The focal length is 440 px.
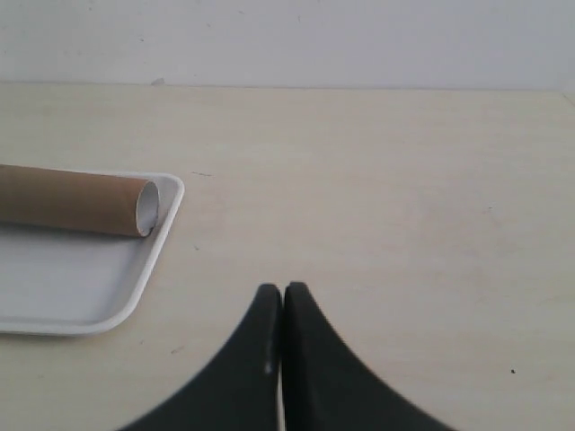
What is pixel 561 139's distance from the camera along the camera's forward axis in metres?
0.536

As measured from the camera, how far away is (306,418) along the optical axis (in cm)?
6.4

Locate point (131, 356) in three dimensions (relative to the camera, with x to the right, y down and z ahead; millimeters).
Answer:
(-104, 108, 301)

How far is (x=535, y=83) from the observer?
2.134 feet

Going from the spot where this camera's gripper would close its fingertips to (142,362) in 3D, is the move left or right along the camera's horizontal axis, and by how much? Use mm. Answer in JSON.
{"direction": "left", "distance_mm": 95}

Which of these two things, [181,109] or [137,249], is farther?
[181,109]

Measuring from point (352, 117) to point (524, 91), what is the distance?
0.885ft

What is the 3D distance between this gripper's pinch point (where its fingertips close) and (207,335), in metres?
0.212

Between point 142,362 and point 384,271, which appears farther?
point 384,271

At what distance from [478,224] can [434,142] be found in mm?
154

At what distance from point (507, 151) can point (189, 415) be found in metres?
0.535

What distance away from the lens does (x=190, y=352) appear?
0.303m

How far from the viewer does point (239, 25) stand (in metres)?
0.621

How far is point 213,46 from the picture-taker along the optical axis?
0.640 meters

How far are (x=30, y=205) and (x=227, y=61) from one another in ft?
1.212

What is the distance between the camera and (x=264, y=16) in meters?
0.612

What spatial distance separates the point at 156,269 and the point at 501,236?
301mm

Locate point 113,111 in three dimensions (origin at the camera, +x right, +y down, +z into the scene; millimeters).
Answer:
(-235, -116, 606)

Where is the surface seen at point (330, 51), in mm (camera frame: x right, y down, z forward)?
(63, -208, 637)

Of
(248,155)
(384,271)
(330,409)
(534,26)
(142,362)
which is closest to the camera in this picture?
(330,409)

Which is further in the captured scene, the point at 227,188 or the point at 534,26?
the point at 534,26

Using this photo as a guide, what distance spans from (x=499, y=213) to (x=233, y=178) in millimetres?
267

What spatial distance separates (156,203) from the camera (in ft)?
1.353

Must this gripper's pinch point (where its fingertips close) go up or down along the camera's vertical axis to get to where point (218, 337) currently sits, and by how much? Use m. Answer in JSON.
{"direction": "down", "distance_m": 0.067}

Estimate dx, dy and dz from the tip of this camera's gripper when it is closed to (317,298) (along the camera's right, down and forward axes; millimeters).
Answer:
(25, 46, 220)

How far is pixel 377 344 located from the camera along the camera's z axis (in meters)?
0.307

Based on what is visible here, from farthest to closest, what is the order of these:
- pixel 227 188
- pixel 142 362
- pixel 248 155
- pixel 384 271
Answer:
pixel 248 155
pixel 227 188
pixel 384 271
pixel 142 362
